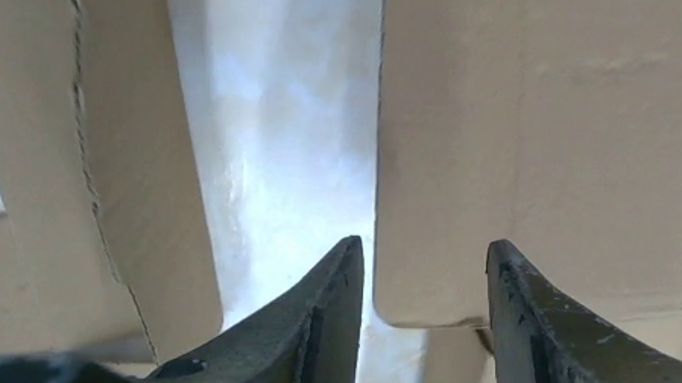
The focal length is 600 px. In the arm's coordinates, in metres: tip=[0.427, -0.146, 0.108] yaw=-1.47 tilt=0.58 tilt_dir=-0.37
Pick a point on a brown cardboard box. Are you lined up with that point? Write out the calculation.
Brown cardboard box: pixel (64, 158)
Going straight down, the gripper lands at: (401, 203)
Error right in the image ≈ -0.107 m
Error up in the image ≈ 0.007 m
Image right, in the arm's axes = (cos(yaw), sin(yaw)) = (cos(-1.47), sin(-1.47)) = (0.101, -0.995)
Image up, in the arm's axes = (-sin(yaw), cos(yaw)) = (0.995, 0.101)
Move = error right × image right + error up × image up = -0.107 × (0.101, -0.995) + 0.007 × (0.995, 0.101) = (-0.004, 0.107) m
Target = tip + move = (0.427, -0.146) + (-0.004, 0.107) = (0.423, -0.039) m
Distance to move = √((-0.004)² + 0.107²) = 0.107 m
Lined up (within 0.02 m)? 0.107 ≥ 0.02, so no
